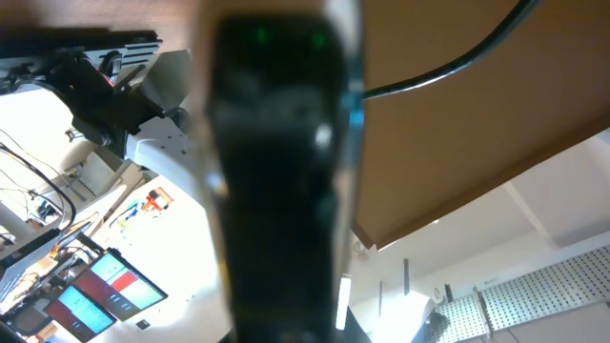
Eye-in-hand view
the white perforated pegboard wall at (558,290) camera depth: 1909 mm
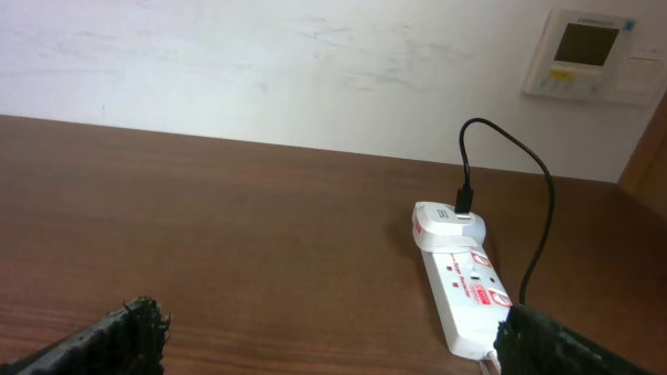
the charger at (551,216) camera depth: 499 mm
